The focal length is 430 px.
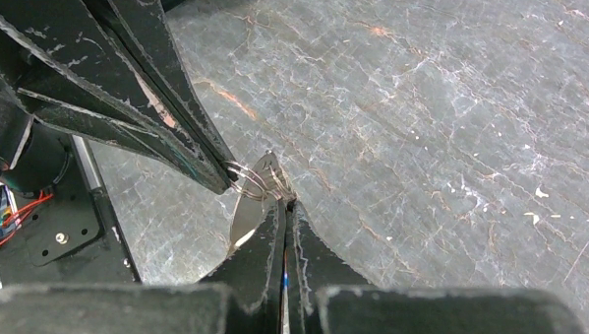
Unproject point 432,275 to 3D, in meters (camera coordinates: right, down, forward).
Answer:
(0.116, 0.091, 0.360)

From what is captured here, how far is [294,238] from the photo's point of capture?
0.107 meters

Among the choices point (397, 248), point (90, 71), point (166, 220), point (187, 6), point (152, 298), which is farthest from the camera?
point (187, 6)

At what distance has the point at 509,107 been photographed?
16.27 inches

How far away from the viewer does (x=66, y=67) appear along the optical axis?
10.9 centimetres

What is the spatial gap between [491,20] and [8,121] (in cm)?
46.9

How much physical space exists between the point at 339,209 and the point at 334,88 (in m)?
0.130

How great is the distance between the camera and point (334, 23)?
47.5 centimetres

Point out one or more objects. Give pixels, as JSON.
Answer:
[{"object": "grey key blade", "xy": [246, 219]}]

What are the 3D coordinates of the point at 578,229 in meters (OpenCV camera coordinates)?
(0.243, 0.053, 0.363)

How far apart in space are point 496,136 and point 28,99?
0.383 meters

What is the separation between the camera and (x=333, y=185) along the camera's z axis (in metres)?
0.400

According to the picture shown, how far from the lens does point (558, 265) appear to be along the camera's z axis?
353 mm

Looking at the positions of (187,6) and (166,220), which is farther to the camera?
(187,6)

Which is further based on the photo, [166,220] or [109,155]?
[109,155]

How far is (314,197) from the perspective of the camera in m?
0.397

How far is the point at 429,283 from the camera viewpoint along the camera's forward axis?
35.8cm

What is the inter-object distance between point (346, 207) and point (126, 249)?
0.209 m
